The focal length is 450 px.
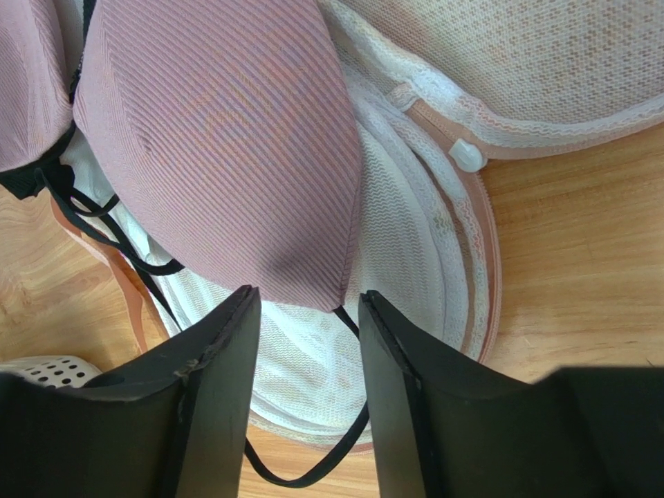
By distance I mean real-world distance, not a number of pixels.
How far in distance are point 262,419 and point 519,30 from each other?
18.2 centimetres

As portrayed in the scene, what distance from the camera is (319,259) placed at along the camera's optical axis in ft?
0.50

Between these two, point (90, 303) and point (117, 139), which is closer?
point (117, 139)

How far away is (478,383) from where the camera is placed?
2.88 inches

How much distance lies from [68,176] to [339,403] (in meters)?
0.19

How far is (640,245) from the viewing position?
0.12 m

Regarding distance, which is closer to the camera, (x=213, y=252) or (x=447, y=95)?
(x=447, y=95)

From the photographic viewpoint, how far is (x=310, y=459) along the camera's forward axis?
23.4 centimetres

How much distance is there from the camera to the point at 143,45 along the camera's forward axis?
0.14m

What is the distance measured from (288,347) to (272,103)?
0.11 m

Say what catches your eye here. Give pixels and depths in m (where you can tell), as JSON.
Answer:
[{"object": "zip puller", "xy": [467, 156], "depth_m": 0.127}, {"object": "mesh", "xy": [411, 239]}]

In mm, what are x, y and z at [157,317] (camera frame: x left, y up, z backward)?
(111, -44, -276)

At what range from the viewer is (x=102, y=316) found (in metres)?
0.33

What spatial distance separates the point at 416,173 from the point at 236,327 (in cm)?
6.8

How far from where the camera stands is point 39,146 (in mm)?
214

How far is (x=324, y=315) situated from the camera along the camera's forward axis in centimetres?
18.7

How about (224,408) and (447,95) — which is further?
(447,95)

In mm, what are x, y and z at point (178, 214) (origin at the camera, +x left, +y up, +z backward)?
(57, 13, -161)
